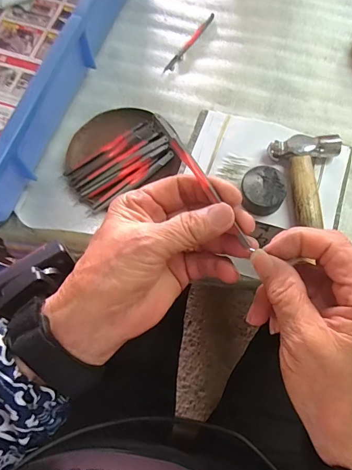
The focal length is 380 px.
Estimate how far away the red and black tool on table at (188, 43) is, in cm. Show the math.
Edges: (214, 13), (165, 72)
Actual size ~ 9.2 cm
Size in the image = sqrt((214 - 165)**2 + (72 - 13)**2) = 77 px
Distance from the camera = focal length * actual size / size in the image = 380 * 9.2 / 77 = 45.4 cm
